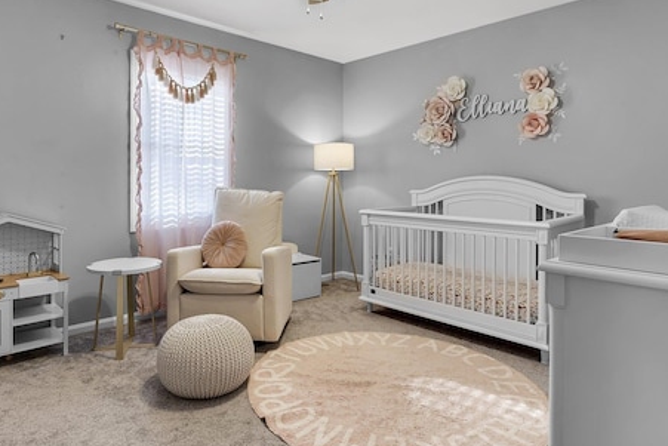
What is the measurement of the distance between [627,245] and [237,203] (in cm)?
269

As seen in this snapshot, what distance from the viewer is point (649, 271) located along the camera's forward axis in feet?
4.17

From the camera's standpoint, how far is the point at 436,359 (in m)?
2.87

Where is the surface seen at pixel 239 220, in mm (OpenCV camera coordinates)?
(-735, -27, 3427)

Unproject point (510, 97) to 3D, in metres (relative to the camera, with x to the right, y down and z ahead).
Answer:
(1.40, -1.02, 3.70)

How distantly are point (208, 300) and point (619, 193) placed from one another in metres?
2.86

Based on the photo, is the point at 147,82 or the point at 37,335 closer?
the point at 37,335

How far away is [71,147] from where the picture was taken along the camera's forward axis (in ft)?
9.75

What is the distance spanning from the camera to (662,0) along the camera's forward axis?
9.77 ft

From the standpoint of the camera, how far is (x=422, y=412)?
2.21 metres

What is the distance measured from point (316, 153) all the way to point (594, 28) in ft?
7.96

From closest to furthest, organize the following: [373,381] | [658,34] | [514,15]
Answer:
1. [373,381]
2. [658,34]
3. [514,15]

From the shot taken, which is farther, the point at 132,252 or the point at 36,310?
the point at 132,252

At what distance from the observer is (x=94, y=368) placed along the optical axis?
102 inches

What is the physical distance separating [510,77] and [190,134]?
2.62 metres

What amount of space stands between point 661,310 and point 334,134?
389 centimetres

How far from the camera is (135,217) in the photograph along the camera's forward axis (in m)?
3.31

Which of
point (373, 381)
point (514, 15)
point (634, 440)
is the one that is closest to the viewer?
point (634, 440)

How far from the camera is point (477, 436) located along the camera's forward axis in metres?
2.05

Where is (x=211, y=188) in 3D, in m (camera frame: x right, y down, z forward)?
(-1.05, -0.29, 3.74)

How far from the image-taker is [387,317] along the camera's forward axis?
371 centimetres

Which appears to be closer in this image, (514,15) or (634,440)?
(634,440)

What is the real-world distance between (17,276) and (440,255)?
3.20 meters
